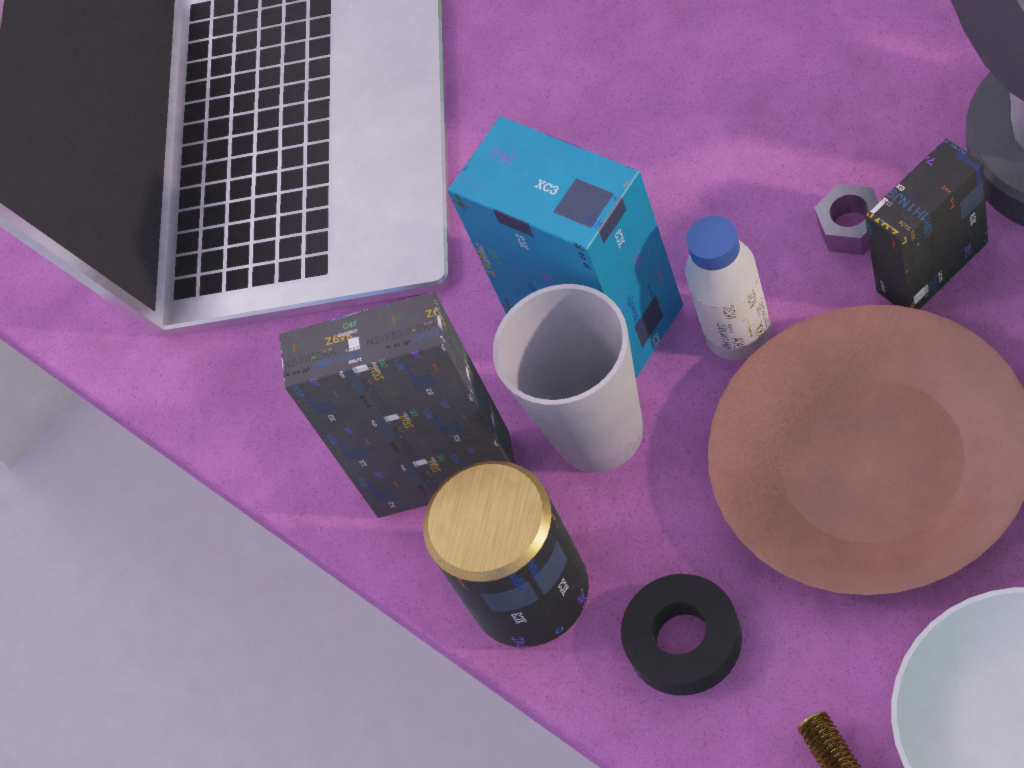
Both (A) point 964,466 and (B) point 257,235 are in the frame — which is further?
(B) point 257,235

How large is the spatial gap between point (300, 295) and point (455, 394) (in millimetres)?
235

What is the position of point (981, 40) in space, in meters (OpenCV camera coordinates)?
(0.270, -0.198, 1.117)

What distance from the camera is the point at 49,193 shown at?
1.252 m

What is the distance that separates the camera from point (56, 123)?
4.201 feet

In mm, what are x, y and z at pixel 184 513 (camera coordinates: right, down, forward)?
(-394, 156, 2336)

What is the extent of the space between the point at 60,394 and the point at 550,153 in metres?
1.430

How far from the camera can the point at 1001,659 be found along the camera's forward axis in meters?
1.081

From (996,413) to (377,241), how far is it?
0.430 m

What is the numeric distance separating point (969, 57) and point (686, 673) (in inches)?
18.41

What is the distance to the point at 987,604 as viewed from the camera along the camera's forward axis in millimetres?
1078

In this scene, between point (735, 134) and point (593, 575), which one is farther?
point (735, 134)

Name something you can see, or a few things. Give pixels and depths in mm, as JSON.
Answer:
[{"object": "nut", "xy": [840, 206], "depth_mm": 1242}, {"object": "can", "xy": [506, 553], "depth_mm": 1068}]

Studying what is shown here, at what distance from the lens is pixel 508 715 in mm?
2111

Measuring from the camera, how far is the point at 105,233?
1.295 m

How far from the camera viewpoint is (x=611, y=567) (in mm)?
1171

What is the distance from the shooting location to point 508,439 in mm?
1220

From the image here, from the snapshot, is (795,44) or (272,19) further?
(272,19)
